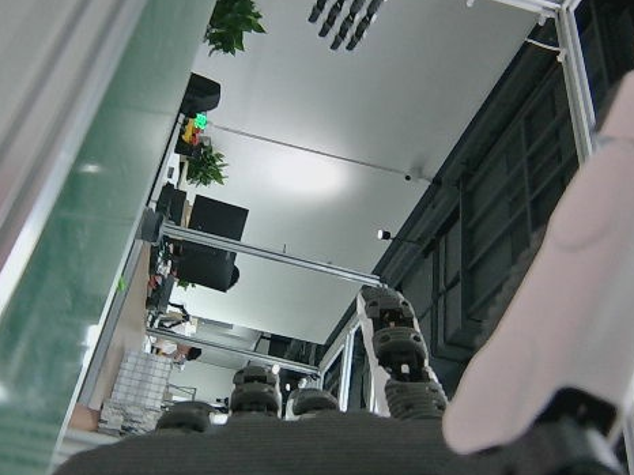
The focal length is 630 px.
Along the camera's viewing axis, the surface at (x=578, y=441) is 7.1 cm out.
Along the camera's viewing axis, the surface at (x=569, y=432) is 7.2 cm out.
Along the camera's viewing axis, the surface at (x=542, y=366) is 7.6 cm out.
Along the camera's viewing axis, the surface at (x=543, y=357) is 7.6 cm out.
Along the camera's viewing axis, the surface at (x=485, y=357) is 8.3 cm out.
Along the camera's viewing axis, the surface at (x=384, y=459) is 8.8 cm out.
